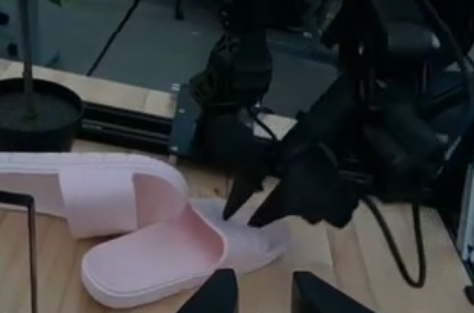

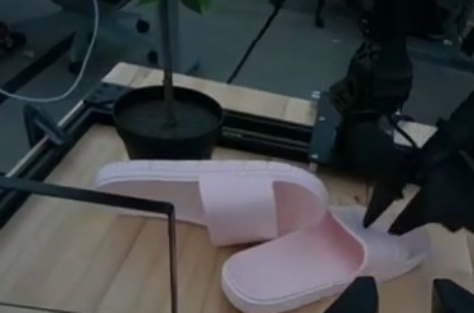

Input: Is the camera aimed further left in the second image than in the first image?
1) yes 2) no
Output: 1)
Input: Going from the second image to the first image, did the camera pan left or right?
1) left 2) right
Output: 2)
